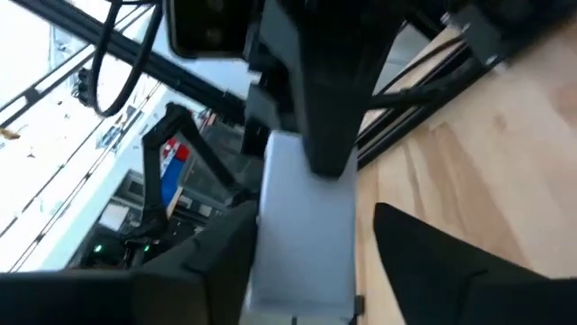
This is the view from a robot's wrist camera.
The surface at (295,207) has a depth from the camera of four inches.
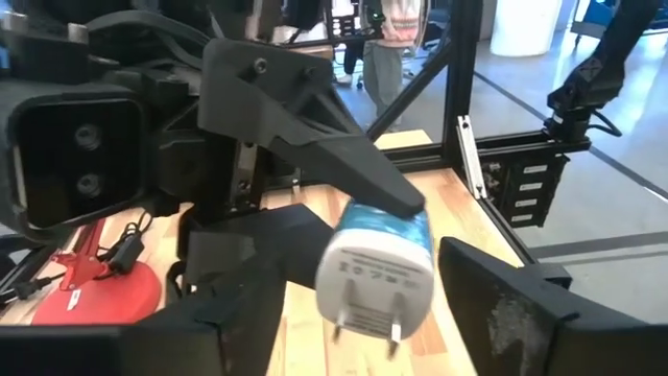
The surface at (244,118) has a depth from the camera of four inches.
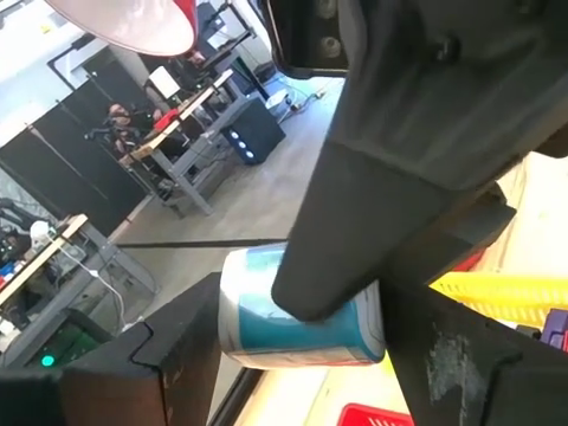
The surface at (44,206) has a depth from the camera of one hundred forty-six inches.
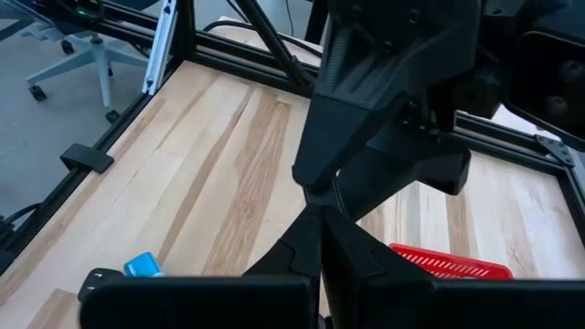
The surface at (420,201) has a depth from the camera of eighteen inches.
